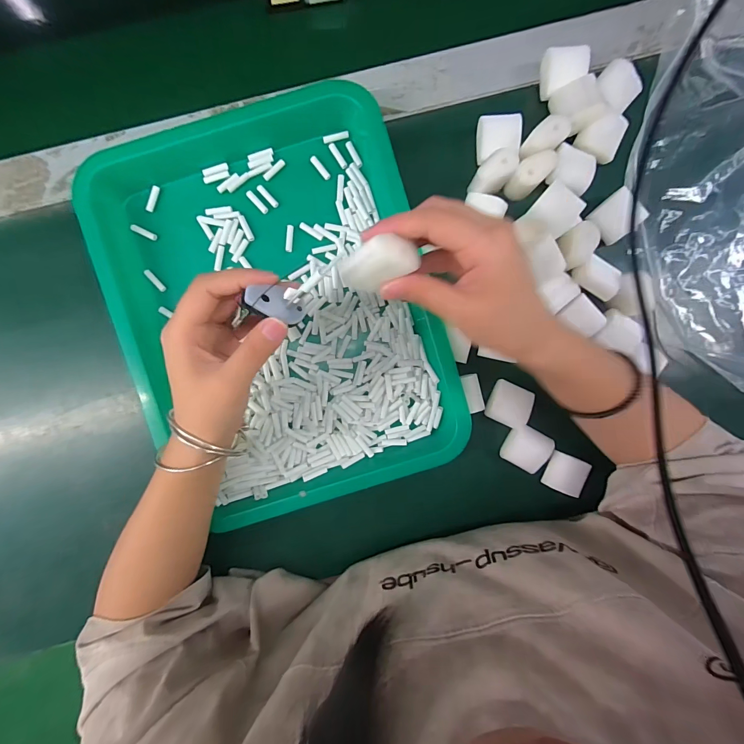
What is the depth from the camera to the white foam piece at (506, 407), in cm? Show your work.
Opposite edges: (490, 395), (531, 414)
Real span parallel to the image plane ≈ 4.1 cm
Apparent span = sqrt((531 - 490)^2 + (414 - 395)^2) = 45 px
Focal length ≈ 350 px
Distance = focal length * real span / apparent span = 350 * 4.1 / 45 = 31.9 cm
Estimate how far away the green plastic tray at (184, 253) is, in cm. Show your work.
Opposite edges: (218, 113), (338, 497)
Real span parallel to the image plane ≈ 35.2 cm
Apparent span = sqrt((338 - 218)^2 + (497 - 113)^2) = 402 px
Distance = focal length * real span / apparent span = 350 * 35.2 / 402 = 30.6 cm
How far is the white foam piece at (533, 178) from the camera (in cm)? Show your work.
Opposite edges: (506, 197), (553, 150)
Real span parallel to the image plane ≈ 5.8 cm
Apparent span = sqrt((553 - 506)^2 + (197 - 150)^2) = 66 px
Distance = focal length * real span / apparent span = 350 * 5.8 / 66 = 30.8 cm
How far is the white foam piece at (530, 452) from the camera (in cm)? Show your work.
Opposite edges: (506, 437), (549, 460)
Real span parallel to the image plane ≈ 4.4 cm
Apparent span = sqrt((549 - 506)^2 + (460 - 437)^2) = 49 px
Distance = focal length * real span / apparent span = 350 * 4.4 / 49 = 31.4 cm
